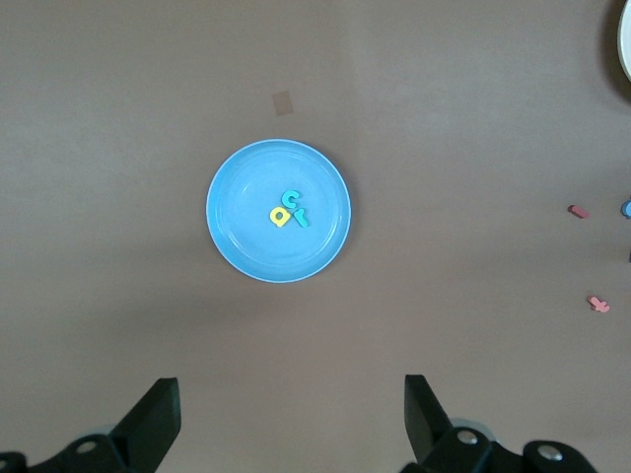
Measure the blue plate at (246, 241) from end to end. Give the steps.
True span ~ 19.8 cm
Edges: (206, 210), (351, 210)
Span in the image = 351 - 206 = 145 px
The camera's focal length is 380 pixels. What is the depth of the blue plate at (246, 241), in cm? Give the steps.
Depth = focal length * true span / span in the image = 380 * 19.8 / 145 = 51.9 cm
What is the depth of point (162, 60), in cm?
50.6
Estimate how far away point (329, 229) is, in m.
0.545
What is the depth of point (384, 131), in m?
0.526
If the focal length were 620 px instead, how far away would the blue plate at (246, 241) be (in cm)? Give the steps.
Depth = focal length * true span / span in the image = 620 * 19.8 / 145 = 84.7 cm
